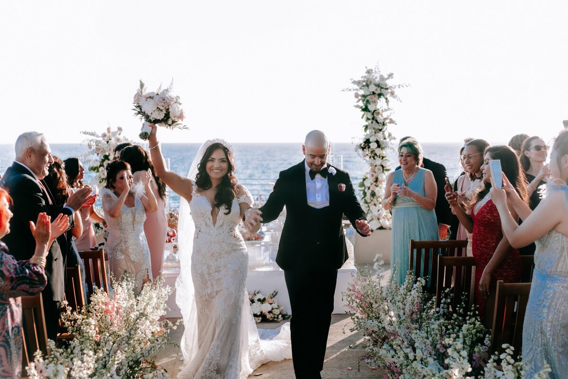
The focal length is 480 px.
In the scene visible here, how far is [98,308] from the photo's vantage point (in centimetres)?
376

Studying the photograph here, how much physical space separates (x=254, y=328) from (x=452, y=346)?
8.00 feet

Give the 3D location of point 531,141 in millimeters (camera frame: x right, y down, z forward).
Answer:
(2387, -458, 4637)

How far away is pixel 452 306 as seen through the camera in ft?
12.9

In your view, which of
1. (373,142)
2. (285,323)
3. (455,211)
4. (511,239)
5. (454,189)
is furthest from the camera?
(373,142)

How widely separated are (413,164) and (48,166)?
3730 millimetres

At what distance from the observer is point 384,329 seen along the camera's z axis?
3.93 metres

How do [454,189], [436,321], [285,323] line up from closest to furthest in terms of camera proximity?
[436,321] → [285,323] → [454,189]

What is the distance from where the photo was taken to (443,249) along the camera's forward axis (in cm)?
468

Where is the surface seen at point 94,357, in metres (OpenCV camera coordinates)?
(-1.07, 0.94, 2.71)

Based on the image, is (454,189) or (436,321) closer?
(436,321)

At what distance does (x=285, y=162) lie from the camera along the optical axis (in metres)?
65.6

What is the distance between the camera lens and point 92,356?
2.80 meters

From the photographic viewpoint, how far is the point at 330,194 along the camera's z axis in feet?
13.4

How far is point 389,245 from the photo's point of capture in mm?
9094

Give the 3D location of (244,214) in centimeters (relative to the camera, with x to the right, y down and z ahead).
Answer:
(-32, 21, 397)

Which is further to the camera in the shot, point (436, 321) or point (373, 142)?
point (373, 142)

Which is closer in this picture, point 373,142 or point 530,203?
point 530,203

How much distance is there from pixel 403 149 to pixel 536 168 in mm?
1324

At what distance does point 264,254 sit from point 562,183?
4.50m

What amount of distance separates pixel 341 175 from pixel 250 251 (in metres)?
2.67

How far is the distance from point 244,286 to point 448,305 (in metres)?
1.78

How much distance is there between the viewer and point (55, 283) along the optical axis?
12.1 feet
